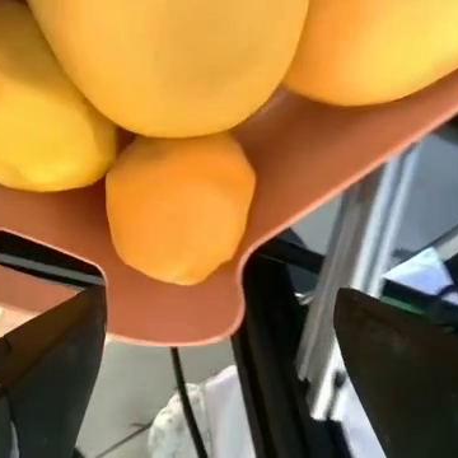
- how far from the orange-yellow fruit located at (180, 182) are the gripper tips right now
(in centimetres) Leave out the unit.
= 4.0
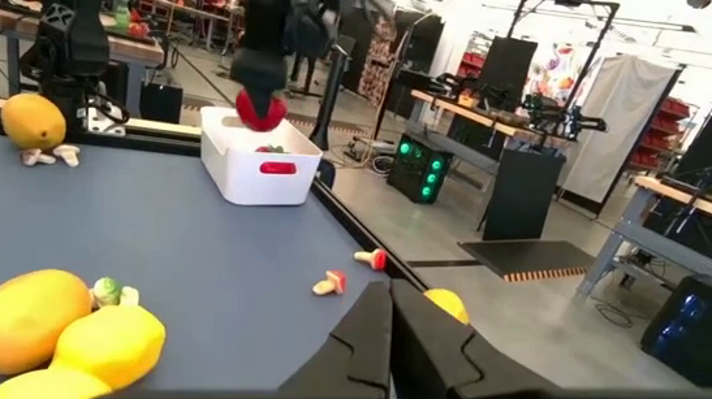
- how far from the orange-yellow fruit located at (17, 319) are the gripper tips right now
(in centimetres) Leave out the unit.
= 24.5
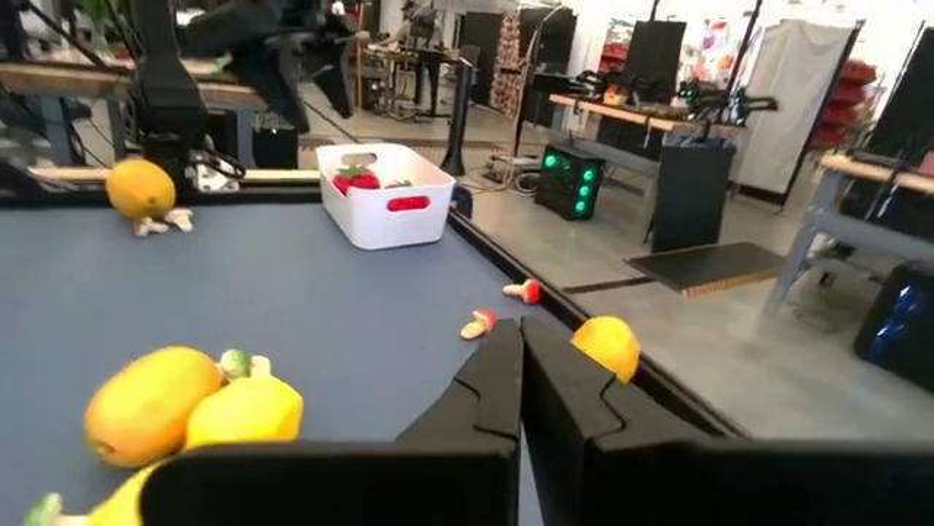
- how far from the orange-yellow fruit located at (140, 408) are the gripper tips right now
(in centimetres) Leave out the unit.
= 24.4
